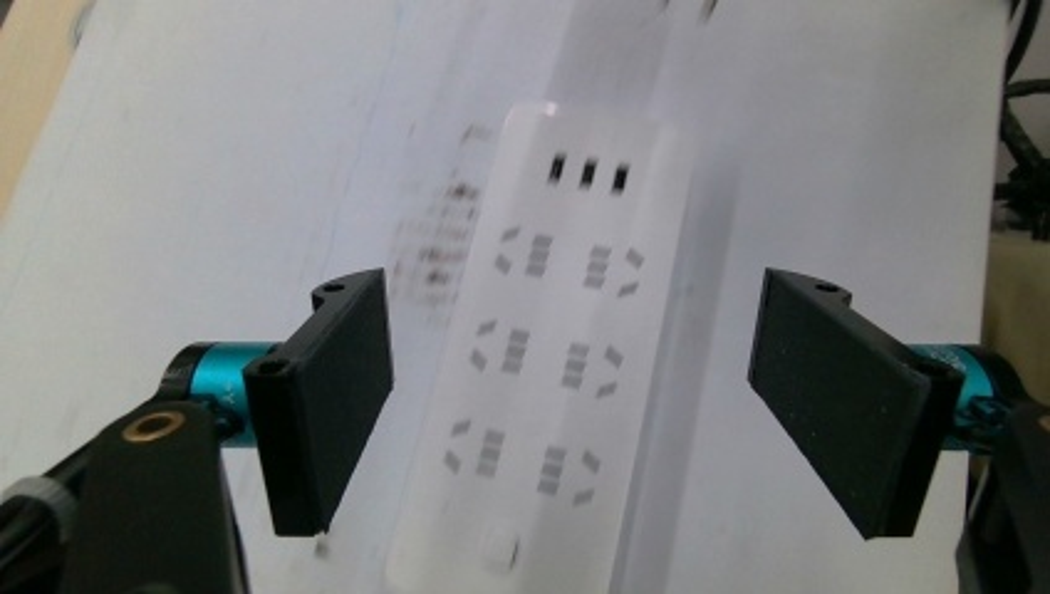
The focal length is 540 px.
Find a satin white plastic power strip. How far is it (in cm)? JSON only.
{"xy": [518, 483], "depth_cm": 21.0}
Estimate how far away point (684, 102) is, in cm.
26.6
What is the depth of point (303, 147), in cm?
29.0
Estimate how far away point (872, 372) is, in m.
0.080
